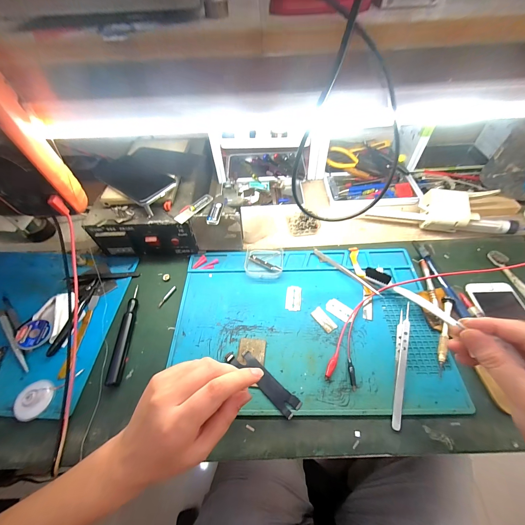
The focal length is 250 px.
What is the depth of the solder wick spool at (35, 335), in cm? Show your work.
Edges: (15, 335), (50, 335)
Real size ≈ 5.0 cm
Apparent size = 50 − 15 = 35 px
Distance from the camera = focal length × real size / apparent size = 250 × 5.0 / 35 = 35.7 cm
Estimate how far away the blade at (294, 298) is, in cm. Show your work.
Edges: (294, 285), (292, 311)
Real size ≈ 4.0 cm
Apparent size = √((294 − 292)² + (311 − 285)²) = 26 px
Distance from the camera = focal length × real size / apparent size = 250 × 4.0 / 26 = 38.5 cm
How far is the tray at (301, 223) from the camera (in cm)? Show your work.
Edges: (287, 224), (320, 224)
Real size ≈ 6.5 cm
Apparent size = 320 − 287 = 33 px
Distance from the camera = focal length × real size / apparent size = 250 × 6.5 / 33 = 49.2 cm
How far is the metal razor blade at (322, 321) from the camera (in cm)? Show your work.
Edges: (314, 309), (333, 330)
Real size ≈ 4.2 cm
Apparent size = √((333 − 314)² + (330 − 309)²) = 28 px
Distance from the camera = focal length × real size / apparent size = 250 × 4.2 / 28 = 37.5 cm
